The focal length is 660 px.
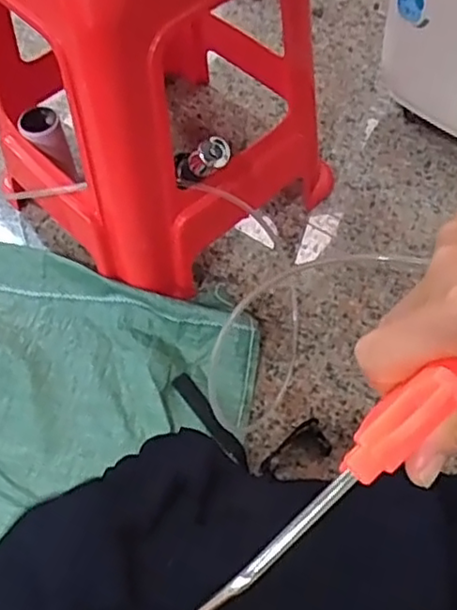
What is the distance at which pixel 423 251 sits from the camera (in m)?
1.02

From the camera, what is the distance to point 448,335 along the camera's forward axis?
25.0cm

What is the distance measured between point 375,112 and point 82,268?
0.59 meters

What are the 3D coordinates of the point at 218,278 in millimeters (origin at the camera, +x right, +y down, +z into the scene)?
(-16, -41, 1001)

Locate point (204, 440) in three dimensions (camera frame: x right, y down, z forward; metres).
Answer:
(-0.019, 0.101, 0.502)

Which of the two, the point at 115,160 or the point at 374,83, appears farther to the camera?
the point at 374,83

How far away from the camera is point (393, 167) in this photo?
43.30 inches

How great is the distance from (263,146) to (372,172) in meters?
0.28

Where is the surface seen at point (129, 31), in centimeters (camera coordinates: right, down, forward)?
(-9.5, -26.5, 62.7)

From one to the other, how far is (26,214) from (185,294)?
31.4cm

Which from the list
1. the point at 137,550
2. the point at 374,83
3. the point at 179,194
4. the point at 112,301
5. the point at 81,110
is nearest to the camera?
the point at 137,550

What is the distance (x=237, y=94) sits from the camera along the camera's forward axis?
3.940ft

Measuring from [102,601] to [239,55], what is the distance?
90.8 centimetres

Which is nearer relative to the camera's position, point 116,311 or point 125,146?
point 125,146

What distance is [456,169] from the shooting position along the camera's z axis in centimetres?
108.9

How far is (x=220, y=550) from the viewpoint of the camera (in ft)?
1.19

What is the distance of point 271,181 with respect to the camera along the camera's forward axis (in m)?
0.95

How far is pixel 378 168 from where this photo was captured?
3.623 feet

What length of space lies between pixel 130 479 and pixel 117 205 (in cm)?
45.6

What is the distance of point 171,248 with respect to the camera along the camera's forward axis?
88.8 centimetres

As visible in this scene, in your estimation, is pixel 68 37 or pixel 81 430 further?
pixel 81 430

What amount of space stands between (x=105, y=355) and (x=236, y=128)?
47.6 cm

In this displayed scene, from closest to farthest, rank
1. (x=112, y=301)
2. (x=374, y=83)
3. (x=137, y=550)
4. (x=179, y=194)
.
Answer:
(x=137, y=550), (x=179, y=194), (x=112, y=301), (x=374, y=83)
